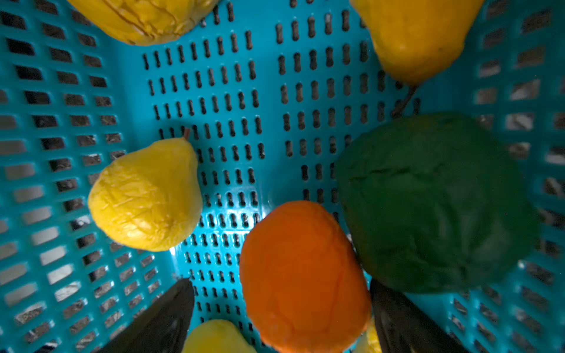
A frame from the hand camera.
Prompt: If a scanner bar swept this photo starting at its right side, which would it pass over sooner, the orange at (x=302, y=275) or the yellow pear?
Response: the orange

Prompt: A person facing toward the camera: which side of the orange at (x=302, y=275) is the yellow pear on for them, left or right?
Response: right

Prompt: If a rail moved the gripper sideways until it reached the dark green fruit at (x=434, y=202), would it carry the gripper left or right in the camera image?
Response: right

Prompt: To move the dark green fruit at (x=434, y=202) farther from the middle of the picture, which way would it have to go, right or left?
Response: right

Prompt: Sorting objects by depth in ascending order, with depth measured from the camera, which comes first, the yellow pear or the dark green fruit at (x=434, y=202)?
Response: the dark green fruit

